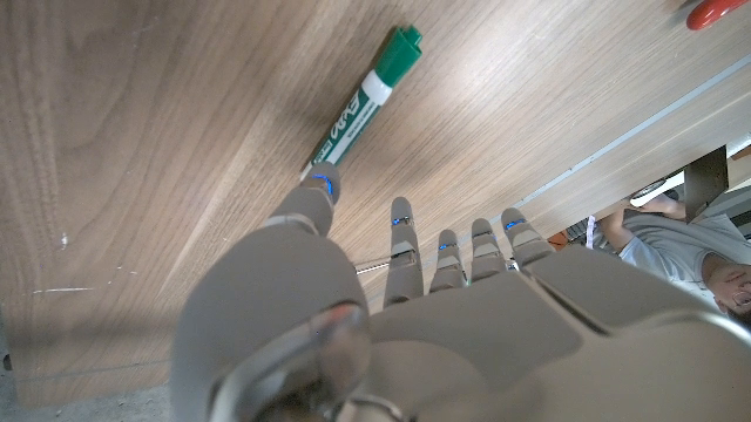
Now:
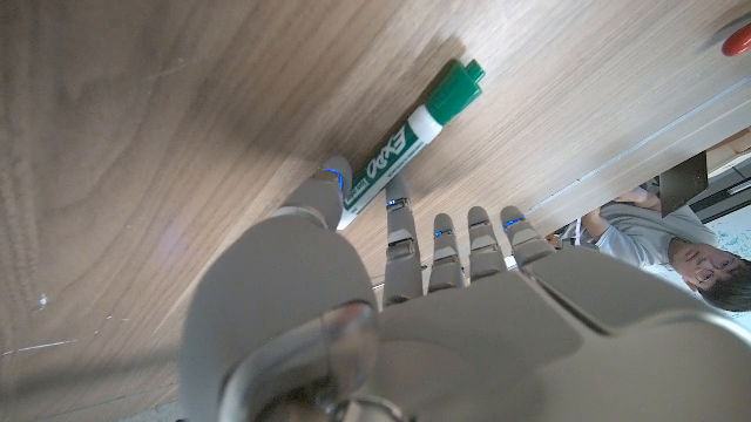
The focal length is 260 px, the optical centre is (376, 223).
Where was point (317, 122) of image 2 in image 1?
[279, 82]
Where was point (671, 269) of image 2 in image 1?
[704, 287]
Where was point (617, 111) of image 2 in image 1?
[592, 91]
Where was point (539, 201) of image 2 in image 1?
[531, 190]
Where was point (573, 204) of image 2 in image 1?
[575, 198]
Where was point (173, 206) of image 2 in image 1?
[164, 156]
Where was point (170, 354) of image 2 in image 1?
[177, 321]
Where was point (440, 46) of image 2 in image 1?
[380, 12]
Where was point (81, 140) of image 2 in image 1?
[86, 85]
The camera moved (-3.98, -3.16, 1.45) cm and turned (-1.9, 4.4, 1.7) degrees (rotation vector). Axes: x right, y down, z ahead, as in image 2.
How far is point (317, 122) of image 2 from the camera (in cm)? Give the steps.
In image 1: (279, 82)
Lens distortion: small, but non-square pixels can throw off triangulation
Depth ≈ 12.6 cm
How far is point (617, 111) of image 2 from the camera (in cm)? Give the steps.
In image 1: (592, 91)
Lens distortion: small, but non-square pixels can throw off triangulation
Depth ≈ 22.5 cm
